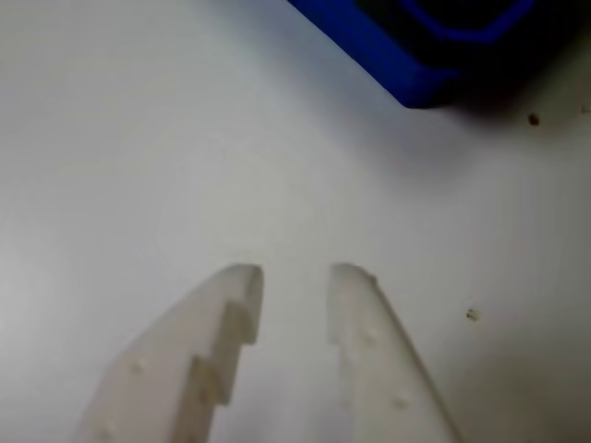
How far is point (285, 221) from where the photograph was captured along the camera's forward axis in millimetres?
220

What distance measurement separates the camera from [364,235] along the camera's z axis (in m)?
0.218

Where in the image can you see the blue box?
[406, 64]

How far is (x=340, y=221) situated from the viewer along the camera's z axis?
8.65 inches

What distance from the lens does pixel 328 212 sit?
0.221 metres

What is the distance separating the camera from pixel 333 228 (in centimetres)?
21.9

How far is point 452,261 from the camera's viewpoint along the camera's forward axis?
21.3cm

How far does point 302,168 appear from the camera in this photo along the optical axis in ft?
0.748
